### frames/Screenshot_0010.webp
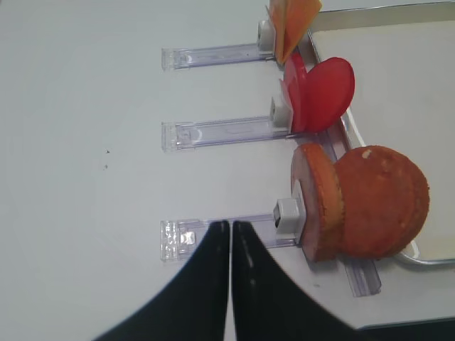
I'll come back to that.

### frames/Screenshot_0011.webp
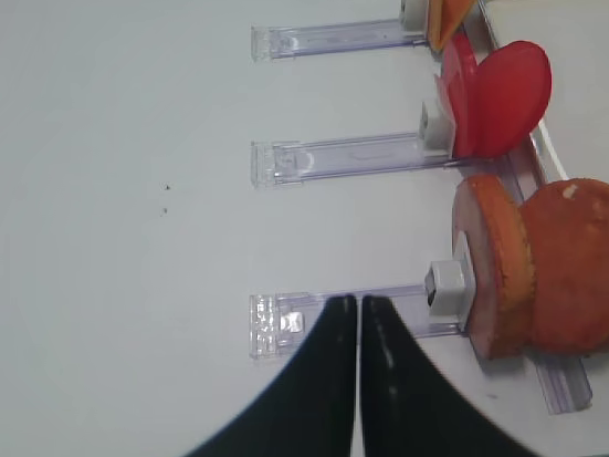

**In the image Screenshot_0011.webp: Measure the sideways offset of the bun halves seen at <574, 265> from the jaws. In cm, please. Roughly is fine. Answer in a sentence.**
It's 11 cm right.

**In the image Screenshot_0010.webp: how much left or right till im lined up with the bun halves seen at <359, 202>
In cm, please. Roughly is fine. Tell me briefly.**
Something like 11 cm right.

